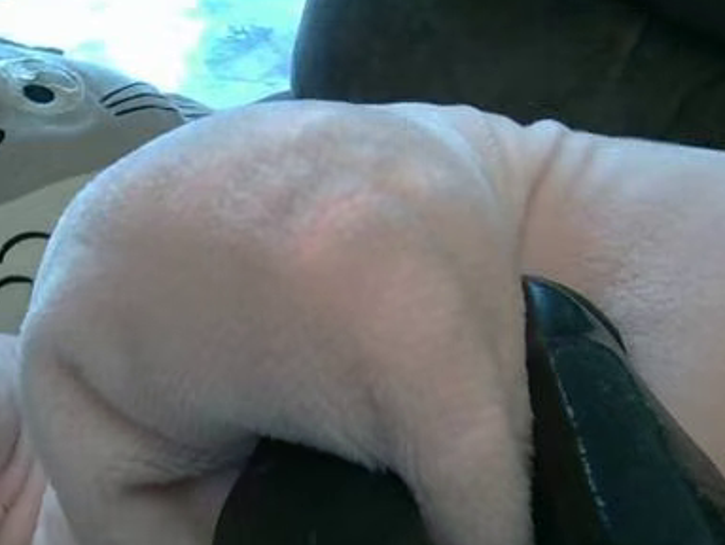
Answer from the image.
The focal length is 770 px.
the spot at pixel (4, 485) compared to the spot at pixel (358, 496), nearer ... the spot at pixel (358, 496)
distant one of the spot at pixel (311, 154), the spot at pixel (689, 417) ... the spot at pixel (689, 417)
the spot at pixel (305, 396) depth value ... 63 millimetres
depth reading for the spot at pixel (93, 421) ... 73 millimetres
